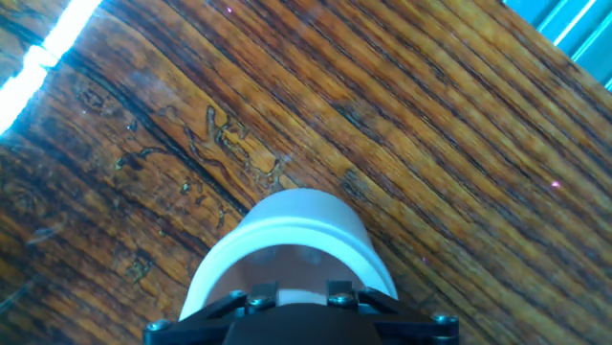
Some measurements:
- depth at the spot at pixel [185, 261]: 41.3 cm.
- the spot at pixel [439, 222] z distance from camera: 39.8 cm.
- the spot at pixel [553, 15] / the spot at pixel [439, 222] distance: 20.2 cm.
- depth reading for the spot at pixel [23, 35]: 38.9 cm.
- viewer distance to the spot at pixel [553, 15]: 37.0 cm.
